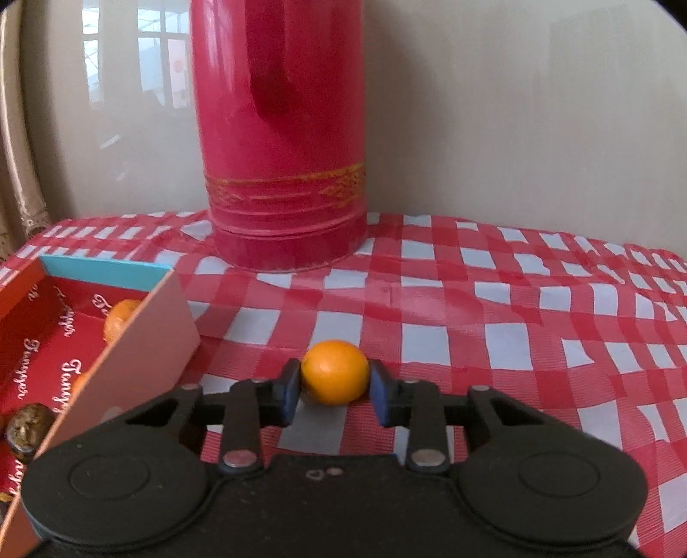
depth of the fruit box at x=142, y=344 (centimetres): 13.3
the orange at x=335, y=372 distance from viewpoint (centimetres): 13.1
point x=453, y=387 vs point x=515, y=232 nearer camera: point x=453, y=387
real distance point x=515, y=232 to the fruit box at x=142, y=344 (centimetres): 35.9
point x=114, y=149 range from camera (centimetres): 37.4
point x=451, y=144 to the orange at x=335, y=372 straight line (centimetres): 29.9
